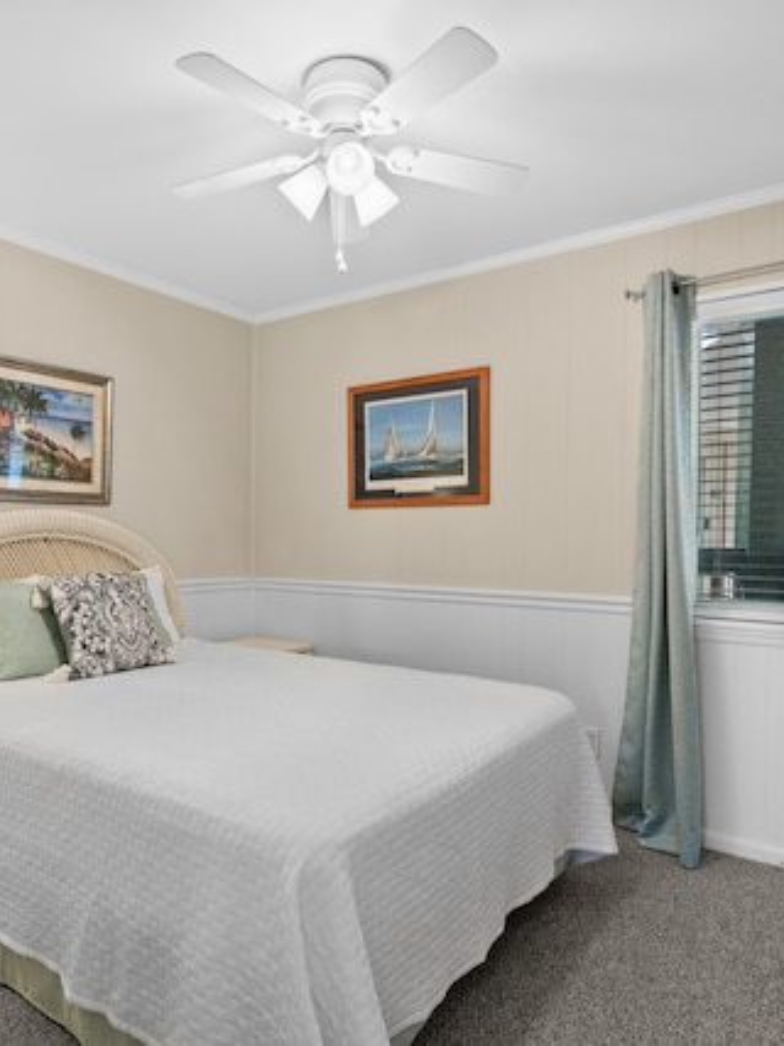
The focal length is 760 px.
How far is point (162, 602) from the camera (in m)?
3.52
